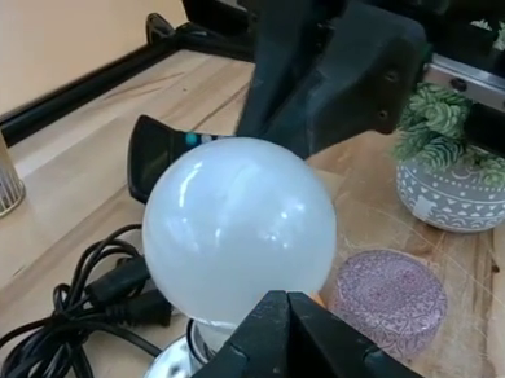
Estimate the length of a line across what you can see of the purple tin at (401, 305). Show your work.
Actual size ≈ 5.8 cm
Opposite edges: (344, 263), (436, 330)
Size in pixels = sqrt((436 - 344)^2 + (330 - 263)^2) = 114 px
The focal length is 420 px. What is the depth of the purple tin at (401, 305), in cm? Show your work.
Depth = focal length * actual size / size in pixels = 420 * 5.8 / 114 = 21.4 cm
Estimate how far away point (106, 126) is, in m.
0.436
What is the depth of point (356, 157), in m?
0.398
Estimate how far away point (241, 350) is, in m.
0.071
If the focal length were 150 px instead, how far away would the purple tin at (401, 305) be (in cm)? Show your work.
Depth = focal length * actual size / size in pixels = 150 * 5.8 / 114 = 7.6 cm
